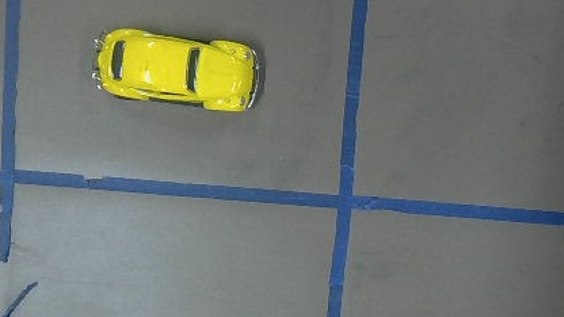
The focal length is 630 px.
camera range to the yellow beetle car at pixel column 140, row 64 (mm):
420
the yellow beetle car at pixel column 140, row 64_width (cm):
4
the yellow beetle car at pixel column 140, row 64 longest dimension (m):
0.11
